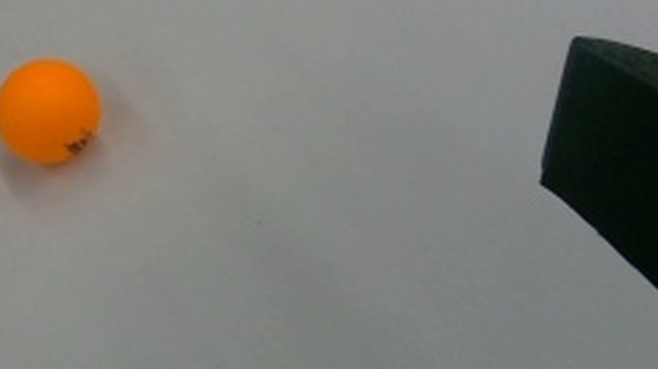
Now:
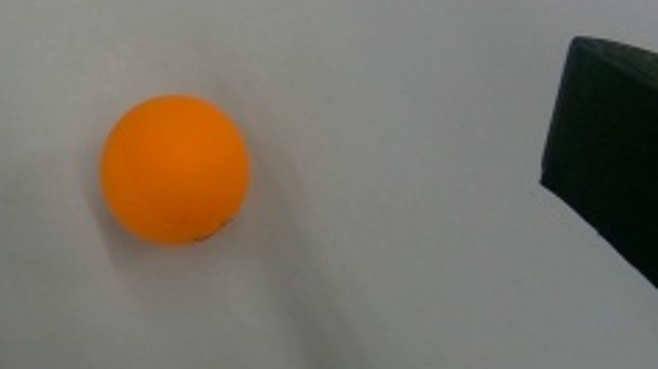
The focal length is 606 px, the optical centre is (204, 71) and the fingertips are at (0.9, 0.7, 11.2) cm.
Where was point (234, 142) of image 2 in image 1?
[86, 81]
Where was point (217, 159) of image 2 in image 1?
[74, 90]
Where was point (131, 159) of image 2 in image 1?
[13, 103]
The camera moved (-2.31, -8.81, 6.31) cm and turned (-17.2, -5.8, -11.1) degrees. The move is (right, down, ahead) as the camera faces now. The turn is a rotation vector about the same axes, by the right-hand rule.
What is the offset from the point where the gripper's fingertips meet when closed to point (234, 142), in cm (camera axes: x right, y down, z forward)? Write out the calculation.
Match in image 1: (86, 81)
Lens distortion: small
Without the rotation = (86, 81) rotated by (17.2, 5.8, 11.1) degrees = (163, -122)
Disparity in y = -122 - 142 = -264 px
Pixels from centre = -122 - 71 = -193 px
Depth = (focal length * move down - pixels from centre * move ahead) / disparity = (606 * (-8.81) - (-193) * 6.31) / (-264) = (-5338.86 - (-1217.83)) / (-264) = -4121.03 / (-264) = 15.6 cm
Right of the camera = (x - centre x) * depth / focal length = (234 - 204) * 15.6 / 606 = 0.8 cm
Down from the camera = (y - centre y) * depth / focal length = (142 - 71) * 15.6 / 606 = 1.8 cm
Offset = (right, down, depth) - fingertips = (0.8, 1.8, 15.6) - (0.9, 0.7, 11.2) = (-0.1, 1.1, 4.4) cm
Between the fingers? no
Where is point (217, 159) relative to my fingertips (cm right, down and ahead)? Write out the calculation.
Match in image 1: (74, 90)
Lens distortion: small
Without the rotation = (74, 90) rotated by (17.2, 5.8, 11.1) degrees = (150, -114)
Disparity in y = -114 - 159 = -273 px
Pixels from centre = -114 - 71 = -185 px
Depth = (focal length * move down - pixels from centre * move ahead) / disparity = (606 * (-8.81) - (-185) * 6.31) / (-273) = (-5338.86 - (-1167.35)) / (-273) = -4171.51 / (-273) = 15.3 cm
Right of the camera = (x - centre x) * depth / focal length = (217 - 204) * 15.3 / 606 = 0.3 cm
Down from the camera = (y - centre y) * depth / focal length = (159 - 71) * 15.3 / 606 = 2.2 cm
Offset = (right, down, depth) - fingertips = (0.3, 2.2, 15.3) - (0.9, 0.7, 11.2) = (-0.6, 1.5, 4.1) cm
Between the fingers? no
